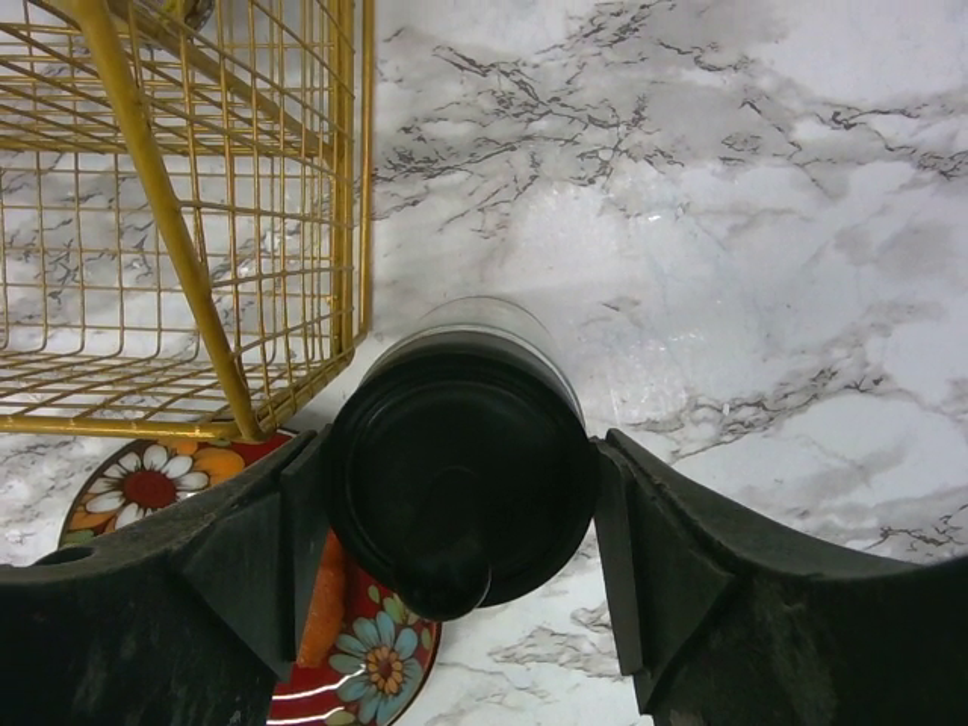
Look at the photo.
- depth of the plate seen at (371, 676): 10.1 in
